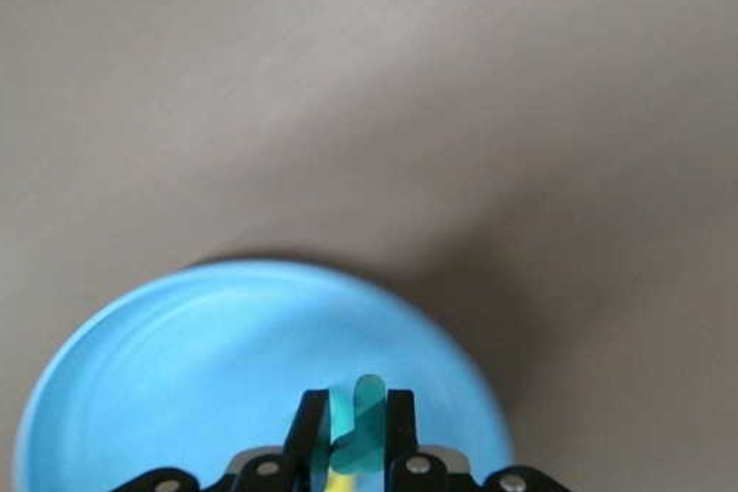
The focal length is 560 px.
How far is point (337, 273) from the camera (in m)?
0.228
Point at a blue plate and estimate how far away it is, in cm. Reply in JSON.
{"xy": [189, 373], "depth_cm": 23.2}
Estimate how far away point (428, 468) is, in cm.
11.6
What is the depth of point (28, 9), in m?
0.209
